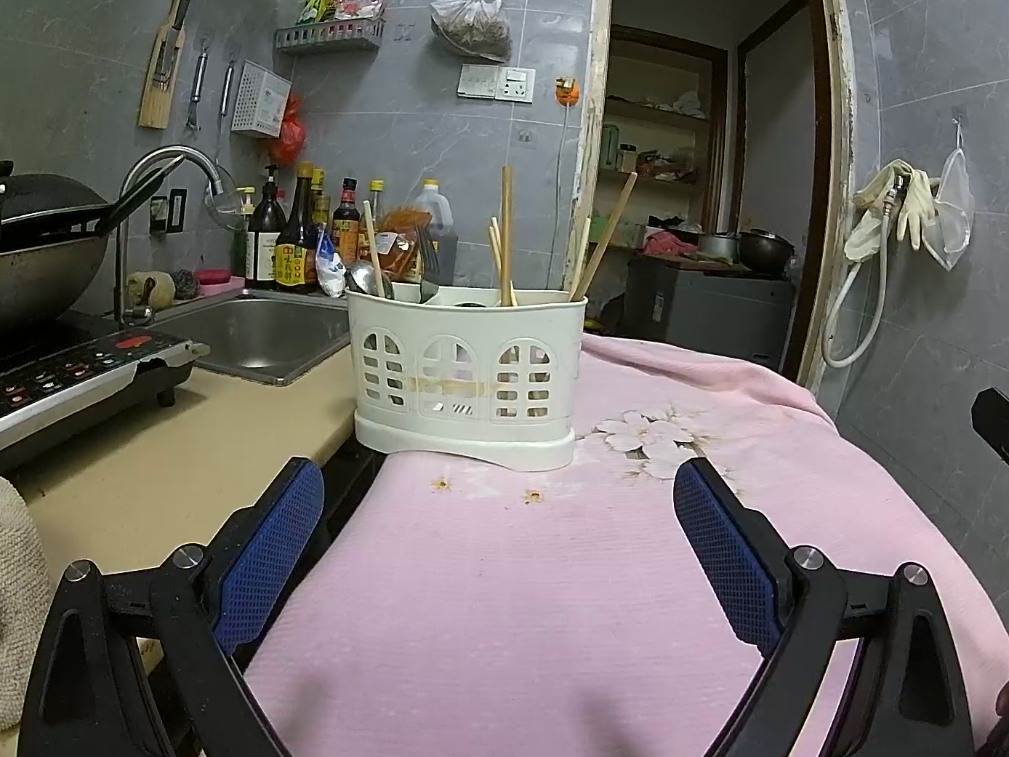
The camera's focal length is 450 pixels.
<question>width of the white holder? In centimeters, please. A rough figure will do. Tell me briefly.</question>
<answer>Approximately 18 cm.</answer>
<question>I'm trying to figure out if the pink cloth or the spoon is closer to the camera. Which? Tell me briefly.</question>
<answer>The pink cloth, it seems.</answer>
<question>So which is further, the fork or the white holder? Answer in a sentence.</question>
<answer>The fork lies farther out.</answer>
